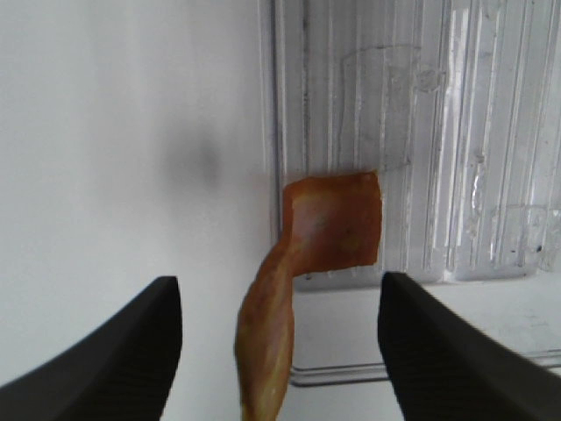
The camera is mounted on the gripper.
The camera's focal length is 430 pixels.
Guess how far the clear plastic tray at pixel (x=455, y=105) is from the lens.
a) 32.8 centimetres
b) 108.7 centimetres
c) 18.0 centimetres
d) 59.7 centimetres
c
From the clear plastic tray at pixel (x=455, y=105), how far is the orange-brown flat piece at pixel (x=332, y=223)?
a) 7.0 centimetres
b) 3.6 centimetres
a
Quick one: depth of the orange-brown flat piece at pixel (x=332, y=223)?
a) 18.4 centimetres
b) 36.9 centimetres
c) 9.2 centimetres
a
